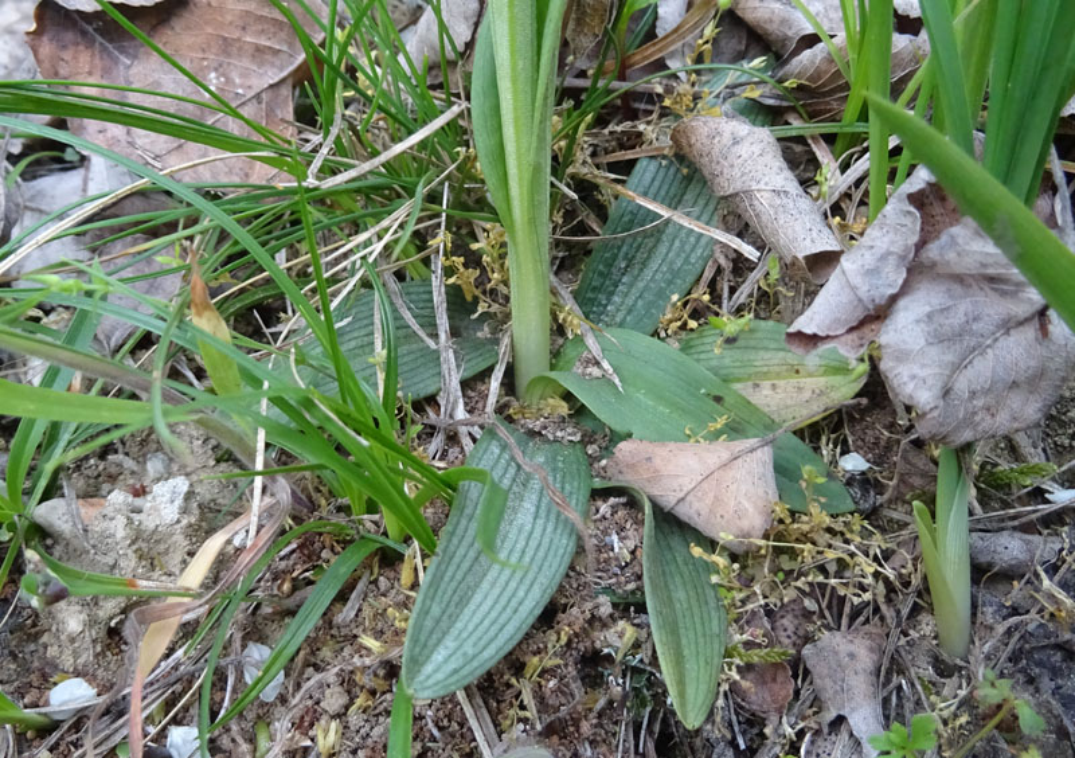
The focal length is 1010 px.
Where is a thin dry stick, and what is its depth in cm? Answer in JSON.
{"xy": [448, 352], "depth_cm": 24.4}
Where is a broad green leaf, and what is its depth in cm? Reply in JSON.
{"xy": [690, 410], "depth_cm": 22.6}
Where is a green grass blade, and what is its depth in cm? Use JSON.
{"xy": [303, 622], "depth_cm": 20.0}
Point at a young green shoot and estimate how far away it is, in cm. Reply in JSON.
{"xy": [949, 555], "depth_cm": 19.7}
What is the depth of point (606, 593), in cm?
21.0
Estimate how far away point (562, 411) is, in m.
0.241
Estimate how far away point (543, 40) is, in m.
0.213
